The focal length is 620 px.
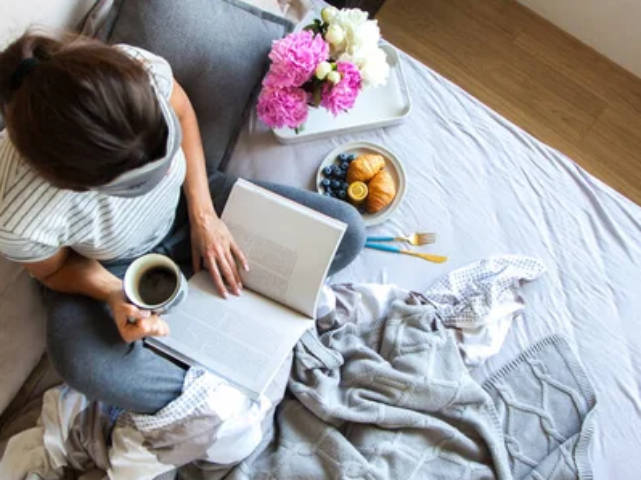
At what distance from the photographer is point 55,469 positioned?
106 centimetres

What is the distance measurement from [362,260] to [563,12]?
125cm

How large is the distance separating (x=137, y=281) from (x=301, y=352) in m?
0.37

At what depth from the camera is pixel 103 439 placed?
1.07m

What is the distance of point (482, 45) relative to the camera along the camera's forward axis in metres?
2.05

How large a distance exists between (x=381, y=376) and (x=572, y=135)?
3.85 ft

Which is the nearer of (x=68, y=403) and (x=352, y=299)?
(x=68, y=403)

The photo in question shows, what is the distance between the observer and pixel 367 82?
1303 mm

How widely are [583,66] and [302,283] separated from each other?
1.40m

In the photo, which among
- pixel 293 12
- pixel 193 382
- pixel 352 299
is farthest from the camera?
pixel 293 12

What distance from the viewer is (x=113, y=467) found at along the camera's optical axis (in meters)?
1.01

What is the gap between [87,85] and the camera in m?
0.75

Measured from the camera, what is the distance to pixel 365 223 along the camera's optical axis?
4.48 ft

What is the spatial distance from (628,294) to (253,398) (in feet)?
2.72

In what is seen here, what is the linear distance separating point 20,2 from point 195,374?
0.77 meters

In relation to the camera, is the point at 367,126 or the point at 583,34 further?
the point at 583,34

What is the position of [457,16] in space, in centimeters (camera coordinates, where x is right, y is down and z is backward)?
(46, -74, -209)

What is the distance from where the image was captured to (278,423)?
46.1 inches

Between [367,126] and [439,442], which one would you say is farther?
[367,126]

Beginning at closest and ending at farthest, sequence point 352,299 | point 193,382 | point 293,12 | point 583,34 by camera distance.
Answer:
point 193,382 → point 352,299 → point 293,12 → point 583,34

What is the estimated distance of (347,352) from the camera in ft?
4.07

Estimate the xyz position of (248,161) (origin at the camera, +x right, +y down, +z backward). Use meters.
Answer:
(-0.17, -0.18, -1.42)

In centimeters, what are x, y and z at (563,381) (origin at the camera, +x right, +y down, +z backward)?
(49, 28, -123)
